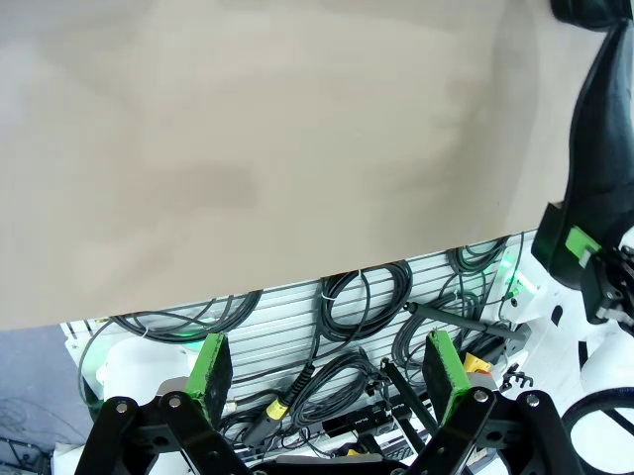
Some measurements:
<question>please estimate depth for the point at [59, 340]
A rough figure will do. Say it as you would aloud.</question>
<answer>One hundred nineteen centimetres</answer>
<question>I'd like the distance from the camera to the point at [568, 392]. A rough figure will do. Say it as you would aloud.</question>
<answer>One hundred seventy-six centimetres</answer>
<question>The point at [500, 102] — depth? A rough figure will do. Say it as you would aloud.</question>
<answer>Thirty-three centimetres</answer>
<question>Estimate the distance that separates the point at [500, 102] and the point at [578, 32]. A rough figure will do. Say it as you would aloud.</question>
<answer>Nineteen centimetres</answer>
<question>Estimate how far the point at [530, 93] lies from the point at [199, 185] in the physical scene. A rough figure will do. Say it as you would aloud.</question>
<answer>Thirty-seven centimetres</answer>
